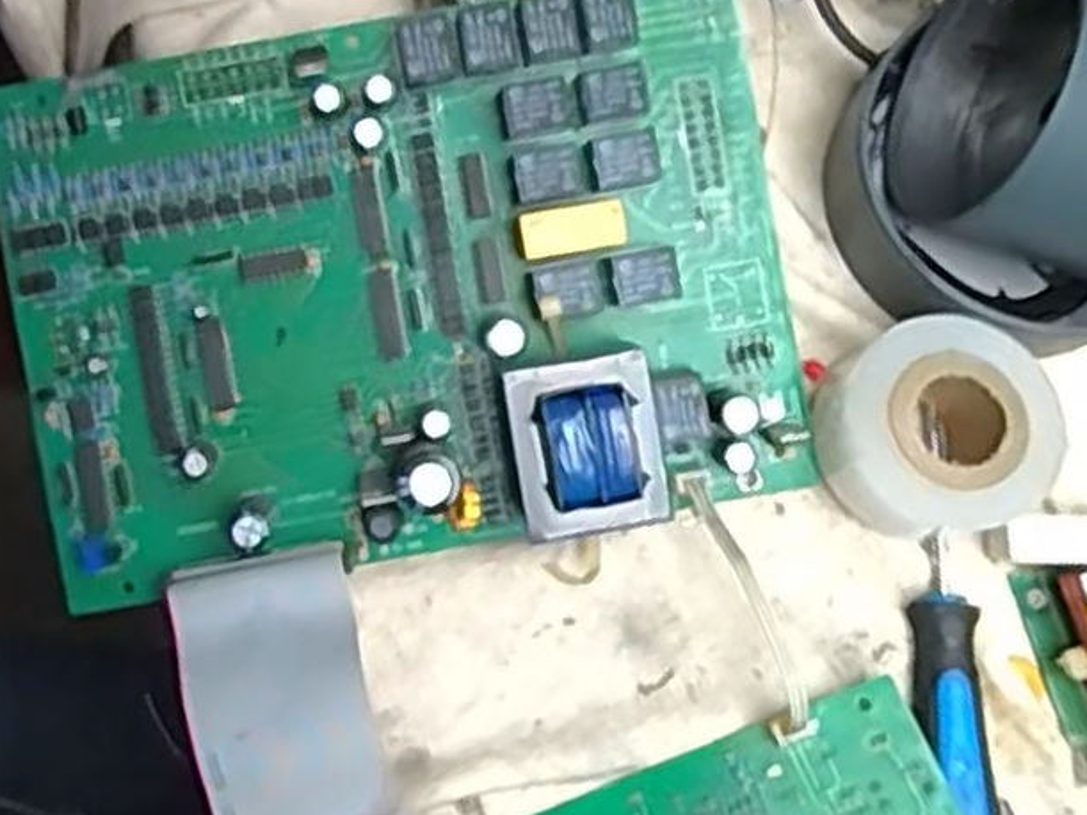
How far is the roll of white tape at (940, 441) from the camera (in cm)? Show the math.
Endpoints: (811, 427), (1065, 427)
Actual size ≈ 7.3 cm
Apparent size = 1065 - 811 = 254 px
Focal length ≈ 1200 px
Distance = focal length * actual size / apparent size = 1200 * 7.3 / 254 = 34.5 cm
